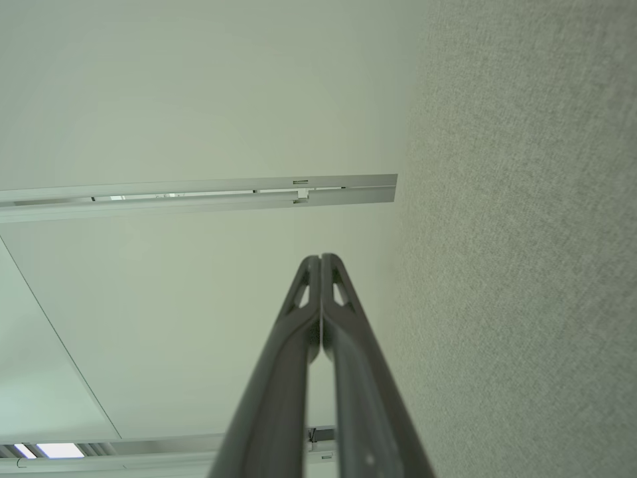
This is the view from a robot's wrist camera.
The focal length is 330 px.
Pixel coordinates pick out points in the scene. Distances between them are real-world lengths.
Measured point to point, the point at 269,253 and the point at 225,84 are 0.41 m apart.
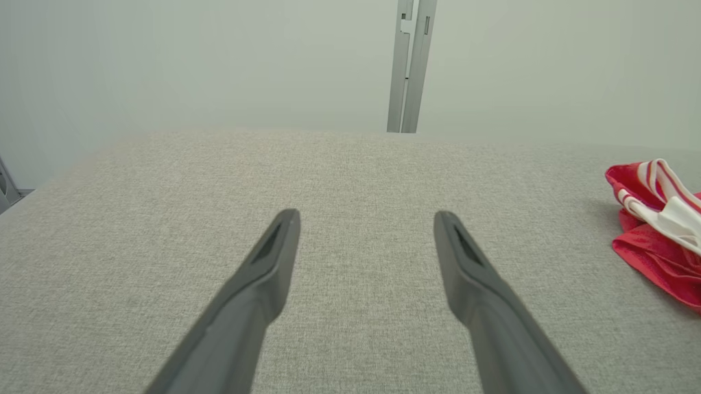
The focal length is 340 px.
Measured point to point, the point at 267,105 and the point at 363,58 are 0.25 m apart.
